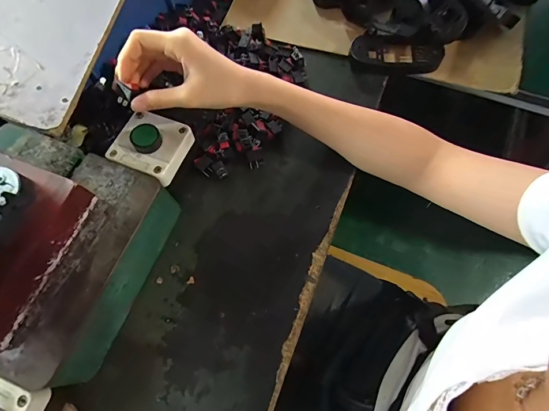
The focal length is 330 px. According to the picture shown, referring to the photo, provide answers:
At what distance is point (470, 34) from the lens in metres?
0.417

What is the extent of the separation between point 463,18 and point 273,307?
40.6 cm

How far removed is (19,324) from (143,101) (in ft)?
0.706

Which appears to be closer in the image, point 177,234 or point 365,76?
point 177,234

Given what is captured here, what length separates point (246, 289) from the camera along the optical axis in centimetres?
33.8

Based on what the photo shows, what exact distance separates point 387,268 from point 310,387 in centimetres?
28.2

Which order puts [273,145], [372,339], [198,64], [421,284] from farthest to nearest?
1. [421,284]
2. [372,339]
3. [273,145]
4. [198,64]

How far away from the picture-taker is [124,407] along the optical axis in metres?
0.309

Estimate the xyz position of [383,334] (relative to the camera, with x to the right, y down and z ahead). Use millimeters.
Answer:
(150, 178, 461)

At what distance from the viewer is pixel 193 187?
37.9 cm

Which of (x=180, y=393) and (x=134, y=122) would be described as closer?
(x=180, y=393)

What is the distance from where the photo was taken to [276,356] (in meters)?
0.317

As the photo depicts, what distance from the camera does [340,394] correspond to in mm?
426

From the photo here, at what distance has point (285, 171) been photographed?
38.8 cm

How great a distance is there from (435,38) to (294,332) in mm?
380

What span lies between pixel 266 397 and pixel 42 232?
0.787 feet

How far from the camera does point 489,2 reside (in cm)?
41.3

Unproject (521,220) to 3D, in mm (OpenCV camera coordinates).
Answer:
(199, 12, 269)

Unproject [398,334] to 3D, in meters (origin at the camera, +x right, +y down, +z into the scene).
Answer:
(0.163, 0.170, 0.439)

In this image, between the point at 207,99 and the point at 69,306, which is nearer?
the point at 69,306

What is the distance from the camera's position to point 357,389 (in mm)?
419

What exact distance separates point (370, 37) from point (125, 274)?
15.63 inches

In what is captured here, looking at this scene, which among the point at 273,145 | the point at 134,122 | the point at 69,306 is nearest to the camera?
the point at 69,306
